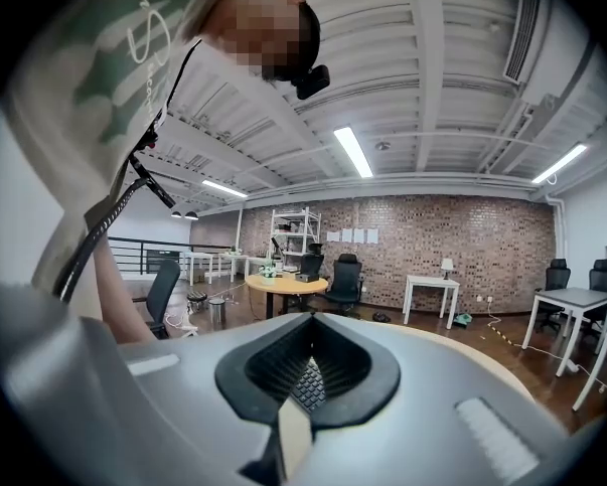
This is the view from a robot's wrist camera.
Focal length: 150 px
<question>How much distance separates the camera from pixel [334, 252] in m? Reply in plain English.</question>
<answer>3.35 m.</answer>
<question>Give me the range from the camera to pixel [297, 149]. In m, please. Reply in plain English.</question>
<answer>2.59 m, roughly.</answer>
<question>How far apart, point to point, are pixel [400, 239] and pixel [295, 227] in m? Reply in plain English.</question>
<answer>Around 2.38 m.</answer>
<question>Does pixel [295, 227] appear deeper in the image than pixel [400, 219]?</question>
<answer>Yep</answer>
